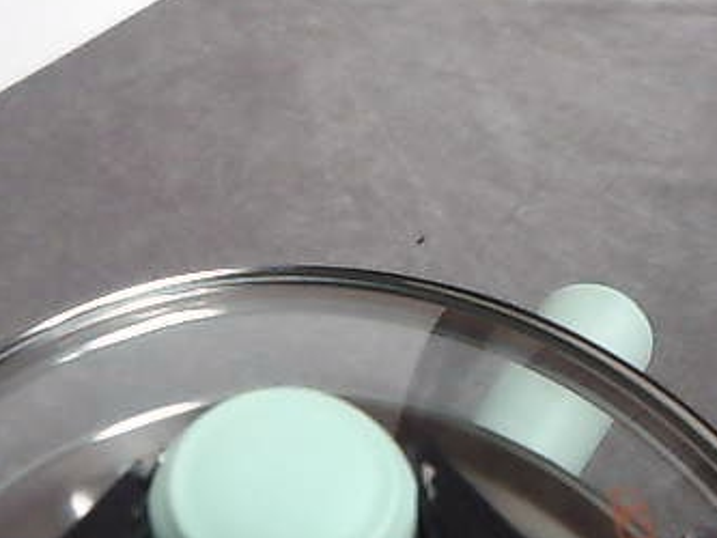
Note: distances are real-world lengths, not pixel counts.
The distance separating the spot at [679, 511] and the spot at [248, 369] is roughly 3 inches.
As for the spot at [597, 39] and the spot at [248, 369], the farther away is the spot at [597, 39].
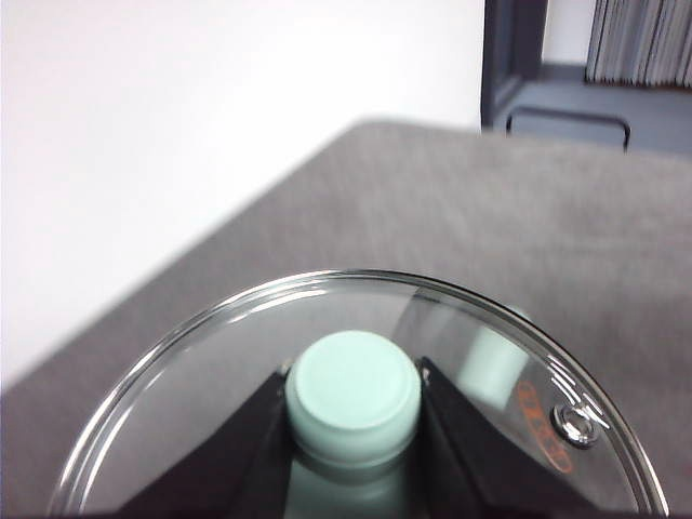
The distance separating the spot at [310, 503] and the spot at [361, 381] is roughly 1 inch.
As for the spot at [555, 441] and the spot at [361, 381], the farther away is the spot at [555, 441].
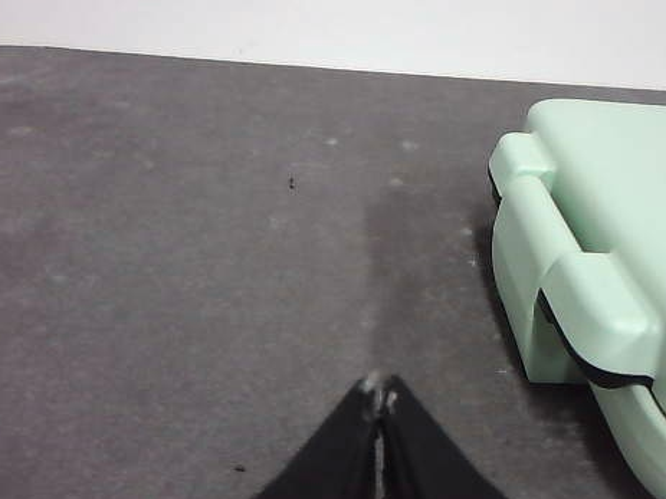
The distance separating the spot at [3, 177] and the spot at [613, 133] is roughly 15 inches.
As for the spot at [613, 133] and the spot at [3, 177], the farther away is the spot at [3, 177].
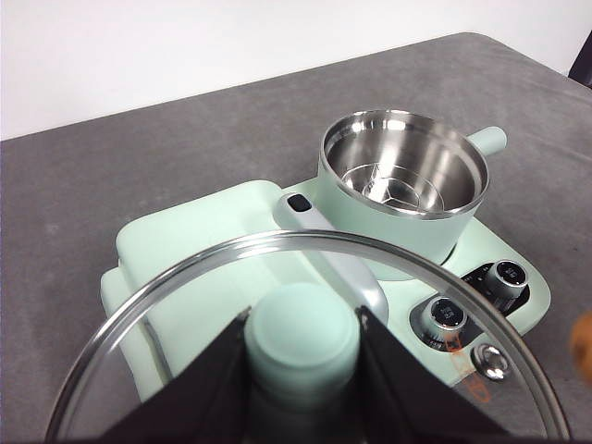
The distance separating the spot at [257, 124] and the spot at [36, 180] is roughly 12 inches.
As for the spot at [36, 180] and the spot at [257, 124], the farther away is the spot at [257, 124].
